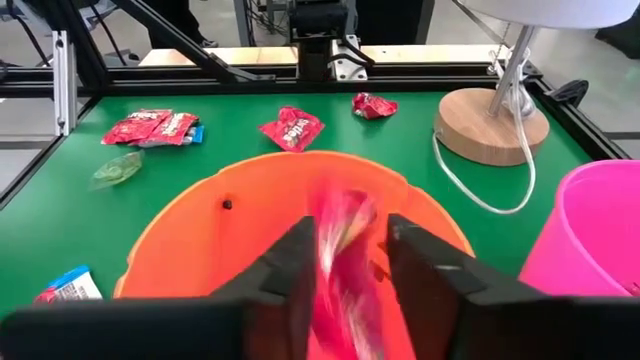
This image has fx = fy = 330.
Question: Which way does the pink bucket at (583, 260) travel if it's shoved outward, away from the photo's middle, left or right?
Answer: right

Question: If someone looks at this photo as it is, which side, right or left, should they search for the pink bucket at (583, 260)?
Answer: right

